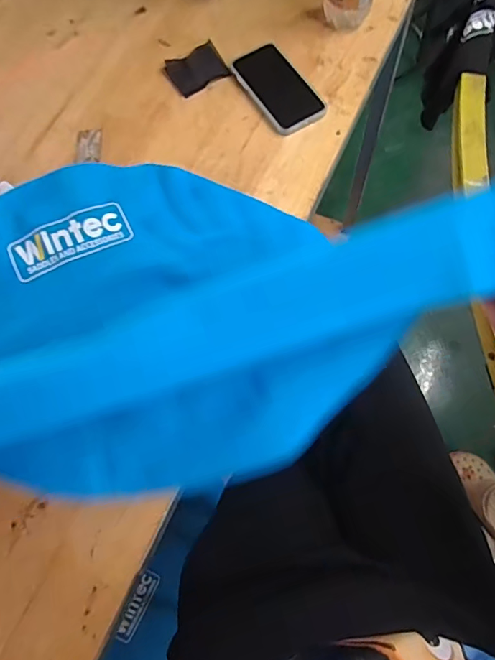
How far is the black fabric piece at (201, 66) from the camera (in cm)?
61.3
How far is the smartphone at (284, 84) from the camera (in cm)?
59.0
